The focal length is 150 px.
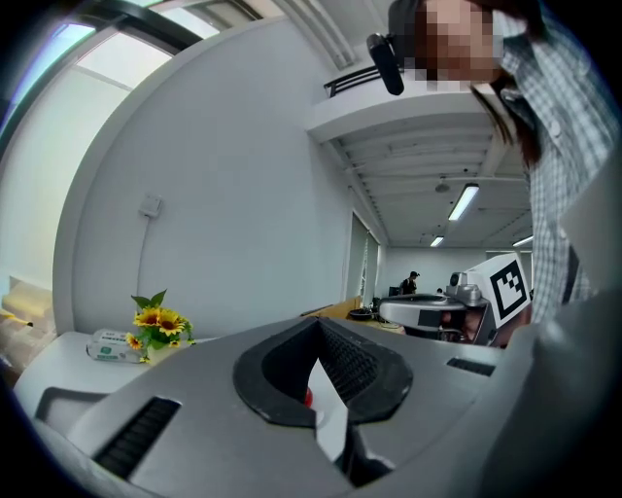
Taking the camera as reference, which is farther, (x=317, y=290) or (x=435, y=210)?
(x=435, y=210)

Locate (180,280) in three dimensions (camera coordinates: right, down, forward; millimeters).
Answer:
(-548, 140, 477)

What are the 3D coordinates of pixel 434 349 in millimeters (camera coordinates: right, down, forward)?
(61, 51, 51)

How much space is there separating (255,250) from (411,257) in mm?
4634

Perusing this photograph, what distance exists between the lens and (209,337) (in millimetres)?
546

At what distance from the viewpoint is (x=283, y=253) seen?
37.76 inches

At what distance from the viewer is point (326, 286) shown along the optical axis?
1.42 m

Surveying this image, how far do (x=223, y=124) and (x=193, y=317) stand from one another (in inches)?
37.53

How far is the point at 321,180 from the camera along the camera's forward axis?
1.31 m

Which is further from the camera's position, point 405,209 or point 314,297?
point 405,209

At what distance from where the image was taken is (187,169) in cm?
47.0

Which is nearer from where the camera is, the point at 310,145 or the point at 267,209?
the point at 267,209

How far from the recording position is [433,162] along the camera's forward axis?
1316 millimetres

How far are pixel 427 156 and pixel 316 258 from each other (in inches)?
67.57

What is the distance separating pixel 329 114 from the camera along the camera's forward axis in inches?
39.80

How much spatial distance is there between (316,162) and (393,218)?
96.63 inches

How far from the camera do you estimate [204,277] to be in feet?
1.85
